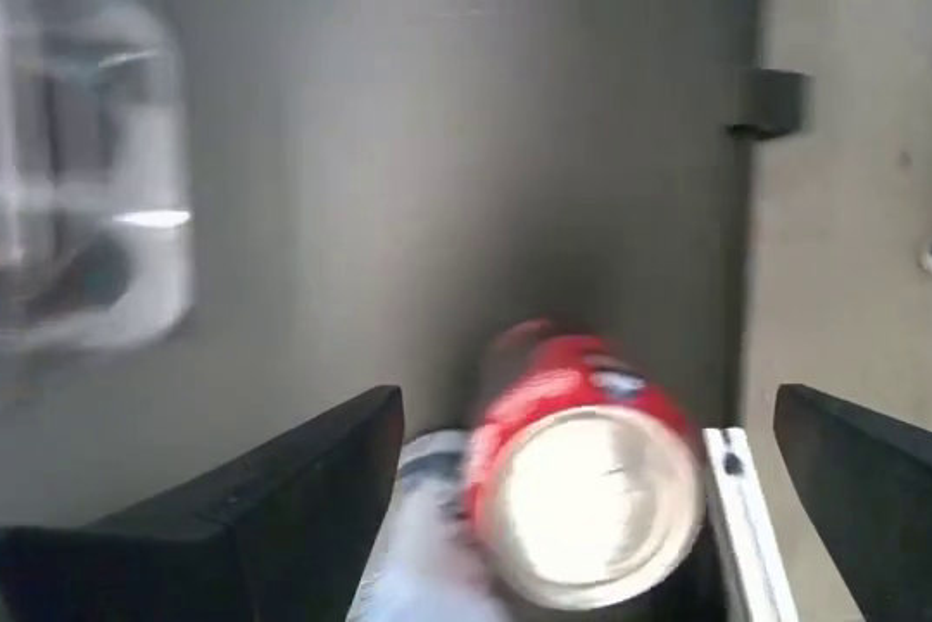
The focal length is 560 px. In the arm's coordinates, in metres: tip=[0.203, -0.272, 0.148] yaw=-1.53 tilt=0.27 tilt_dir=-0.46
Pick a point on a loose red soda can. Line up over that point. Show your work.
Loose red soda can: at (582, 481)
Spot straight below the gripper: (567, 375)
Gap right in the picture ≈ 0.003 m
Gap up in the picture ≈ -0.026 m
Picture right, in the arm's axes = (cos(yaw), sin(yaw)) = (cos(-1.53), sin(-1.53)) = (0.041, -0.999)
Picture up, in the arm's axes = (-sin(yaw), cos(yaw)) = (0.999, 0.041)
Move = gap right * picture right + gap up * picture up = 0.003 * (0.041, -0.999) + (-0.026) * (0.999, 0.041) = (-0.026, -0.004) m
Goal = tip + move = (0.203, -0.272) + (-0.026, -0.004) = (0.177, -0.276) m
Length of the move = sqrt((-0.026)^2 + (-0.004)^2) = 0.026 m
Lined up before moving (within 0.02 m)? 0.026 >= 0.02, so no
